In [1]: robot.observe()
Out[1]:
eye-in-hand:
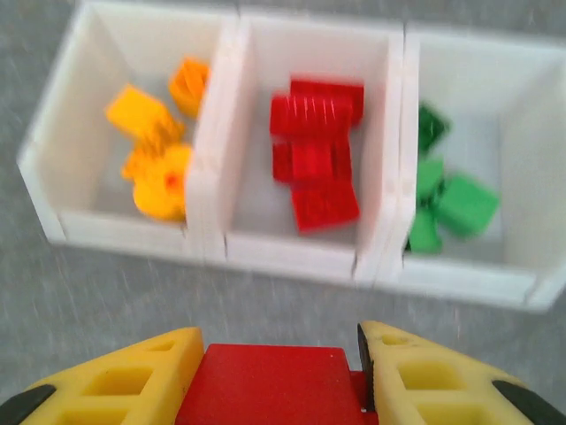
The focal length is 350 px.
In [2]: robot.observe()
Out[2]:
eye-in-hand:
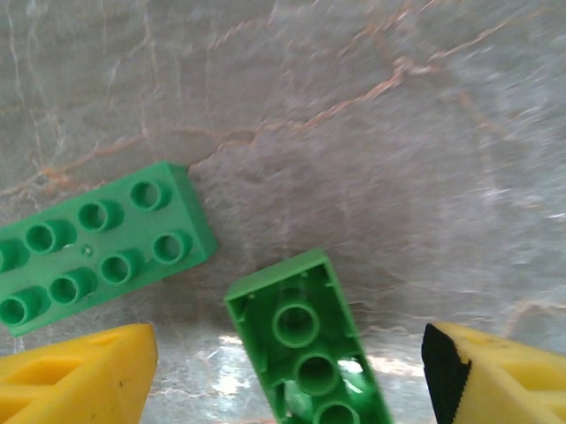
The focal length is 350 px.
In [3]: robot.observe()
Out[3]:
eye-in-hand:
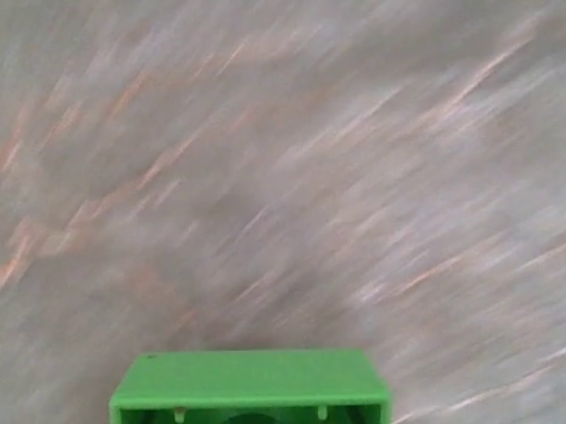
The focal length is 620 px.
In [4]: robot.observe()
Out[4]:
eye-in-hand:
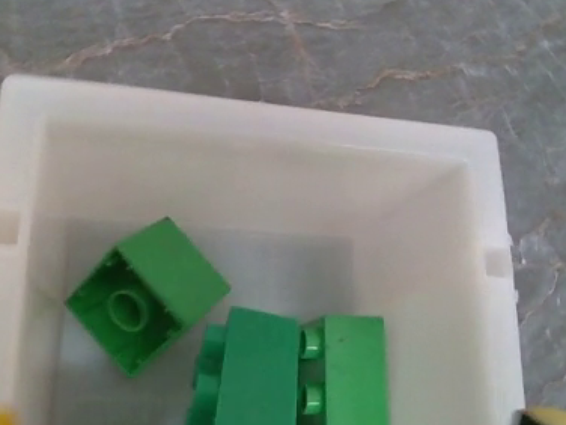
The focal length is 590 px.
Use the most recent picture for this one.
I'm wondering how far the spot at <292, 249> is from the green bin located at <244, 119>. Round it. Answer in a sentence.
The direct distance between the green bin located at <244, 119> and the spot at <292, 249> works out to 0.08 metres.
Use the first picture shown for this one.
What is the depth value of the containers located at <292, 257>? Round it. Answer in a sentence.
The estimated depth of the containers located at <292, 257> from the camera is 0.24 metres.
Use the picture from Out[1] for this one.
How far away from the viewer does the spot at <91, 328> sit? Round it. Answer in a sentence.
The distance from the camera to the spot at <91, 328> is 0.27 metres.
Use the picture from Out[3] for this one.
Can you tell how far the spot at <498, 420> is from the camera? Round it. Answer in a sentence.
The depth of the spot at <498, 420> is 0.12 metres.
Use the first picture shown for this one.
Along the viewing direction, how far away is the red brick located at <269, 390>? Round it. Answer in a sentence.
Along the camera's viewing axis, the red brick located at <269, 390> is 0.07 metres out.
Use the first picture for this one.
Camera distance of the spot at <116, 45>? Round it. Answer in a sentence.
Looking through the camera, the spot at <116, 45> is about 0.28 metres away.
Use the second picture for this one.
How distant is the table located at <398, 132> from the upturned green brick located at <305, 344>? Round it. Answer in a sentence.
As the crow flies, the upturned green brick located at <305, 344> to the table located at <398, 132> is 0.08 metres.
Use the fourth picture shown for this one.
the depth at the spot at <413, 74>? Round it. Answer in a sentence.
Seen from the camera, the spot at <413, 74> lies at a depth of 0.25 metres.
